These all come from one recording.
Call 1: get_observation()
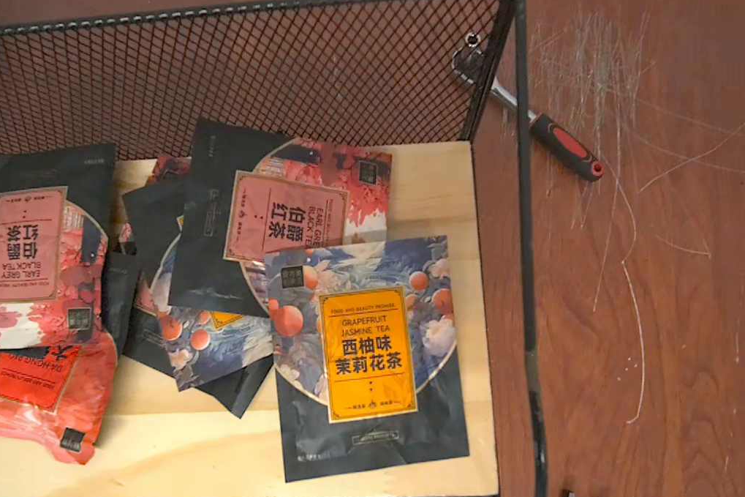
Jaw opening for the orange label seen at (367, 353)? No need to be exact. About 37 millimetres
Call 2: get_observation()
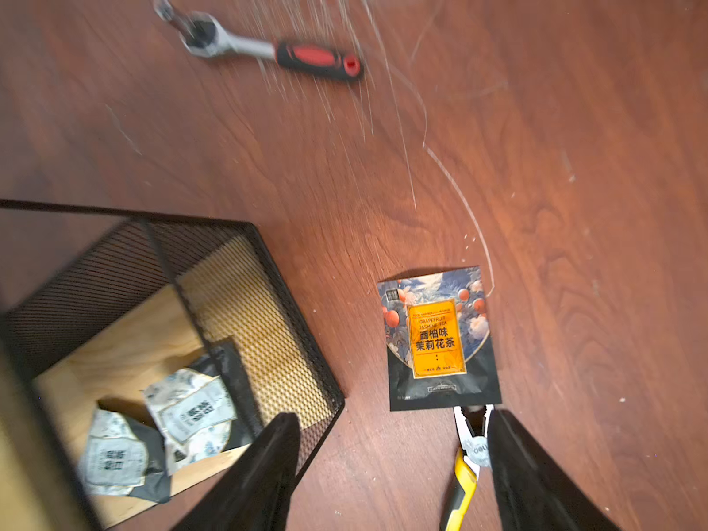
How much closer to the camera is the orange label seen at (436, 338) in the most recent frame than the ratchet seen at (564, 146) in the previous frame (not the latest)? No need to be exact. 180 millimetres
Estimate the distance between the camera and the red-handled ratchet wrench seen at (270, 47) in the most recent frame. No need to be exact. About 223 millimetres
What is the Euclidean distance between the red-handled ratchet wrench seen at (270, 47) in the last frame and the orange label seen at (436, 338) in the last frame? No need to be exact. About 236 millimetres
